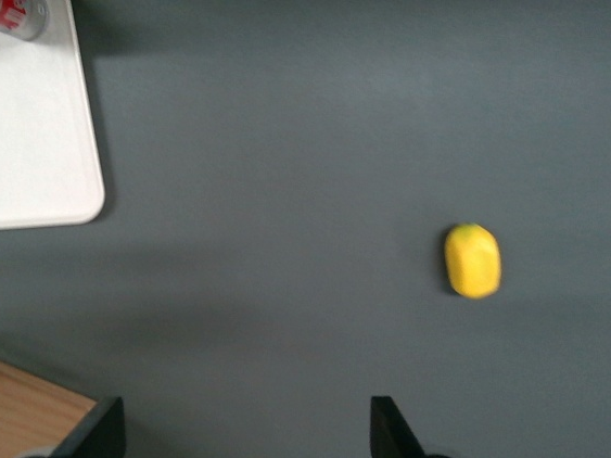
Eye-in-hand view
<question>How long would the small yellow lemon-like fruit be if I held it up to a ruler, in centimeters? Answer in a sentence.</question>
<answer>I'd say 7.9 cm.</answer>
